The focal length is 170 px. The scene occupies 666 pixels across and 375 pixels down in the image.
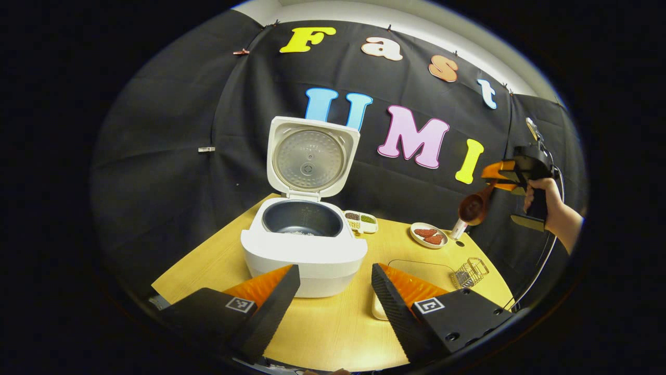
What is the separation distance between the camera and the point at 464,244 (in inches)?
24.82

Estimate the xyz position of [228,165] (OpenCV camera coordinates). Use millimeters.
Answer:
(-592, -170, 773)

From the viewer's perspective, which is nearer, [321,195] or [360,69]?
[321,195]

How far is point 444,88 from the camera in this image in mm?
574

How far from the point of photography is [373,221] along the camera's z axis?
72.3 cm

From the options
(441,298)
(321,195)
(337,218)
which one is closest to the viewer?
(441,298)

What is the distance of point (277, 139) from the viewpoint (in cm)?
39.8

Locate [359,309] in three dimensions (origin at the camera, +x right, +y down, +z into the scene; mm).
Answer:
(55, 302, 288)

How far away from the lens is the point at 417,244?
0.602 m

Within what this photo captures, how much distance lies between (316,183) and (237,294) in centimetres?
42.2

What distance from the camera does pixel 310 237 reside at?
0.266 metres

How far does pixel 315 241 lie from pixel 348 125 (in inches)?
25.80

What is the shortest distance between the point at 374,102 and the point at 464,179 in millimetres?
692

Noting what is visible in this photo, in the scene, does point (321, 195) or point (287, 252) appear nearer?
point (287, 252)

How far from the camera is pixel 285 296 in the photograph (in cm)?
10.0

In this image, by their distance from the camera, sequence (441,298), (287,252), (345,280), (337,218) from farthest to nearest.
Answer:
(337,218), (345,280), (287,252), (441,298)

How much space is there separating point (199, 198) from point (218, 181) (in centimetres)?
16.5

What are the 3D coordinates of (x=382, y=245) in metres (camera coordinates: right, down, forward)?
(0.177, 0.222, 0.573)

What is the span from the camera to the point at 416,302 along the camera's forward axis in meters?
0.067

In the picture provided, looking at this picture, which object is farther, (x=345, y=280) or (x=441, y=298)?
(x=345, y=280)

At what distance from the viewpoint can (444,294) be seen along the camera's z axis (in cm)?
6.6

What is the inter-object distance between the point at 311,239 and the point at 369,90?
0.782 metres

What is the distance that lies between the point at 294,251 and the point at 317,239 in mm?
45
